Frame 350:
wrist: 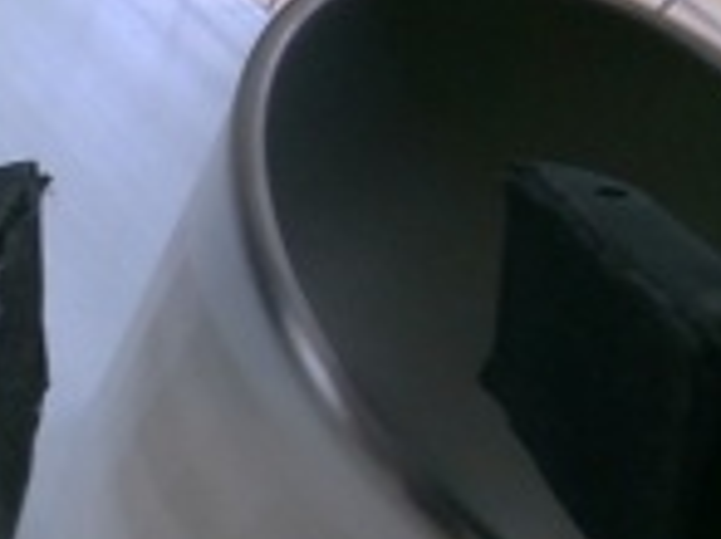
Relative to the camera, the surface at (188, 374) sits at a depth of 117 mm.
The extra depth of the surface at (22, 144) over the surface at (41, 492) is 40 mm.
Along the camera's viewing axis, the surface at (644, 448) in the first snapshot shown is 83 mm out.
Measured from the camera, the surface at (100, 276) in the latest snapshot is 208 mm away.
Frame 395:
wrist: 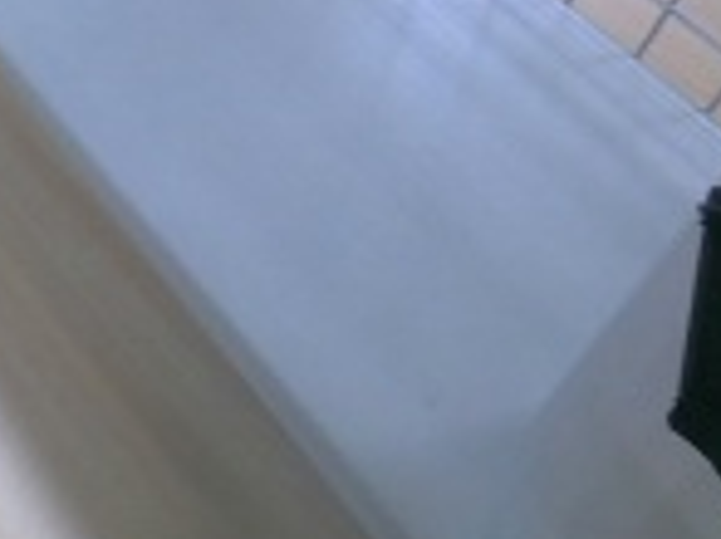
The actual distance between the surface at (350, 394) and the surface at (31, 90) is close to 107 mm.
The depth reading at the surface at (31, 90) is 251 mm.
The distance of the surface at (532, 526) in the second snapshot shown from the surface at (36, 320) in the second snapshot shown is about 110 mm.
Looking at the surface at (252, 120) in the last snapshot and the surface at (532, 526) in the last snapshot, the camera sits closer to the surface at (532, 526) in the last snapshot.
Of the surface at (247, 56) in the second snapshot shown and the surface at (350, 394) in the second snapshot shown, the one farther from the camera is the surface at (247, 56) in the second snapshot shown.
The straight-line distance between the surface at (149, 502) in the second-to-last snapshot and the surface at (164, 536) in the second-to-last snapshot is 5 mm.
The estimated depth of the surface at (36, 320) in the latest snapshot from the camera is 230 mm.
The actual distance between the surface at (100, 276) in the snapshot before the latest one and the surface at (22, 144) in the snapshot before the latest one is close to 36 mm.
